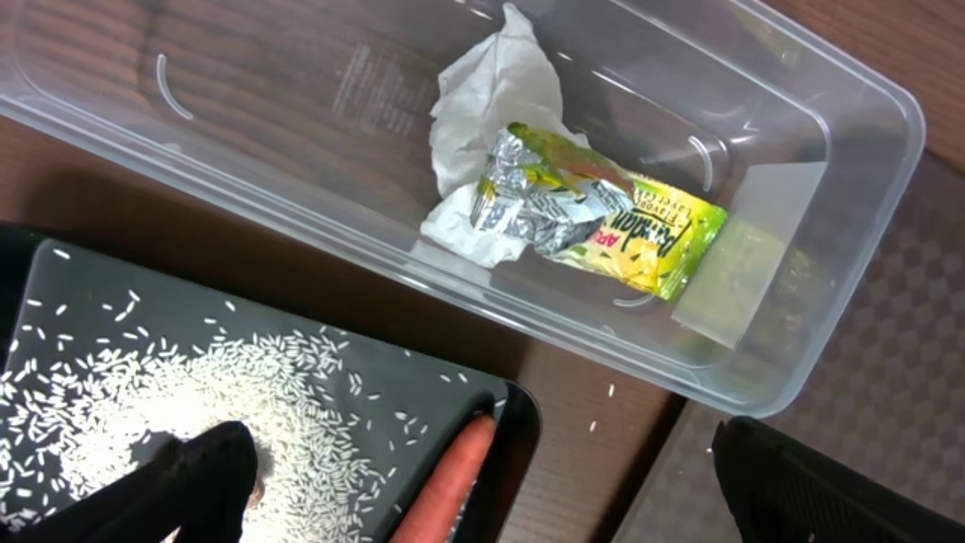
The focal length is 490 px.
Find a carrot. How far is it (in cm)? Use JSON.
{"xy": [459, 475], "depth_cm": 26.2}
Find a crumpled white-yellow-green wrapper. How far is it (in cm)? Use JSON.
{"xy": [594, 211], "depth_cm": 18.1}
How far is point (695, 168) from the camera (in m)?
0.27
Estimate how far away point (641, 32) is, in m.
0.20
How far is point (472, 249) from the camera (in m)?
0.25
